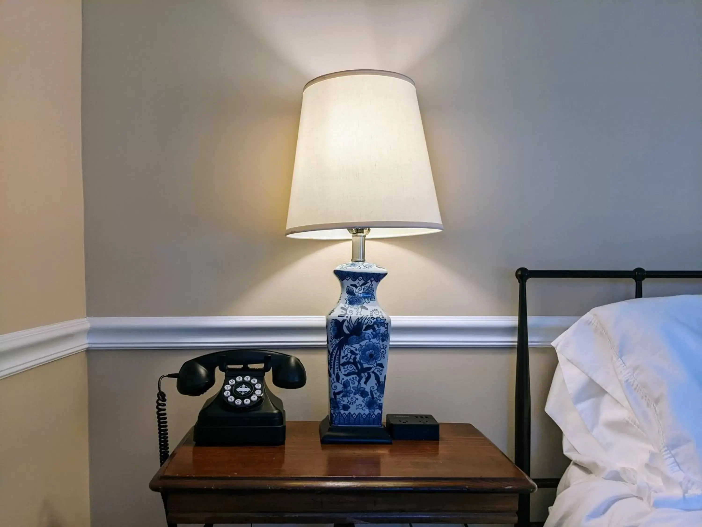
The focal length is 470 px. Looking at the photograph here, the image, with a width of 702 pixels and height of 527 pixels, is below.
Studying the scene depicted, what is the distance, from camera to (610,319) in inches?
42.1

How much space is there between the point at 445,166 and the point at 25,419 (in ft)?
3.71

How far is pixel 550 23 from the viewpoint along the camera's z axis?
1254 millimetres

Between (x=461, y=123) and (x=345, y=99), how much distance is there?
1.42 feet

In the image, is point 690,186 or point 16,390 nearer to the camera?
point 16,390

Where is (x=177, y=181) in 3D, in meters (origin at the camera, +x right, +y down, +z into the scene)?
(-0.45, -0.21, 1.22)

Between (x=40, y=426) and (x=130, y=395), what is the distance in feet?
0.74

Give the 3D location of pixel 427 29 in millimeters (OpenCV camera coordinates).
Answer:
(202, -618, 1243)

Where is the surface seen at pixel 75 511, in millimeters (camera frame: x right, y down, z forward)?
(-681, 613, 1162)

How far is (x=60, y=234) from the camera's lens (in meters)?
1.10

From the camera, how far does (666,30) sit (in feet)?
4.14

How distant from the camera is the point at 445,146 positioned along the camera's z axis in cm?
125

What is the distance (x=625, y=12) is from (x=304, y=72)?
87 cm

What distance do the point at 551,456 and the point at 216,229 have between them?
1078 millimetres

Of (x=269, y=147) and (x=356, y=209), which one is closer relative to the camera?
(x=356, y=209)

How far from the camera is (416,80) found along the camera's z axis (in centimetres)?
125

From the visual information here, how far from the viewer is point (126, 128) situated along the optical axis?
3.97 ft

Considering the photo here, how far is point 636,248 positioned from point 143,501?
1.47m

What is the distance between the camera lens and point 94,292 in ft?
3.99

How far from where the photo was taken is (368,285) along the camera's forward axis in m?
1.01
